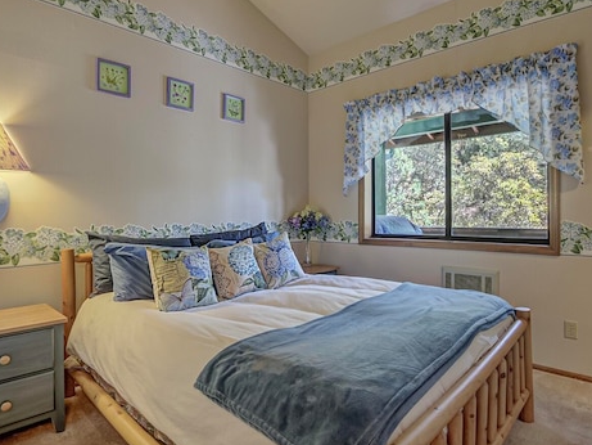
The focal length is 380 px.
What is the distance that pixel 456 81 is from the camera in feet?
10.4

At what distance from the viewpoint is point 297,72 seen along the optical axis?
415cm

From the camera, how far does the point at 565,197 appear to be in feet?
9.05

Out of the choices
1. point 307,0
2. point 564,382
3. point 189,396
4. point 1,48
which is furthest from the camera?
point 307,0

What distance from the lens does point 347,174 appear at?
3889mm

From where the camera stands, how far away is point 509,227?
3.15 m

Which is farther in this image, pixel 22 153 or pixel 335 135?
pixel 335 135

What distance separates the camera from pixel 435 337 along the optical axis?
1528mm

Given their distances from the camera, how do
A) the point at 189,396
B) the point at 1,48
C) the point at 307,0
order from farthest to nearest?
1. the point at 307,0
2. the point at 1,48
3. the point at 189,396

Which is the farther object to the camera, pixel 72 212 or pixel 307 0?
pixel 307 0

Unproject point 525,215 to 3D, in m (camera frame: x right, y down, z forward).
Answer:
(1.83, -0.06, 3.05)

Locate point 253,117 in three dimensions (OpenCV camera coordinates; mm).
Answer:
(-417, -1034, 3693)

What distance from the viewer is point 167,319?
1.80 m

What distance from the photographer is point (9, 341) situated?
6.14 ft

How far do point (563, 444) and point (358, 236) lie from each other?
2285 mm

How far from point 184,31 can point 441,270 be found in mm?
2992

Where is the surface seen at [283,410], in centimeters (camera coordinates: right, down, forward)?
(-4, 53, 110)

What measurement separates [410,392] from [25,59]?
2.74 metres

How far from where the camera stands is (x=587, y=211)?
2.68 meters

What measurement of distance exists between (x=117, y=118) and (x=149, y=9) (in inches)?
36.2

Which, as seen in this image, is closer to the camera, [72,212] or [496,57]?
[72,212]

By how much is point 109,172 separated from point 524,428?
2.98 m

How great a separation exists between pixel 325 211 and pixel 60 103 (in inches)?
104
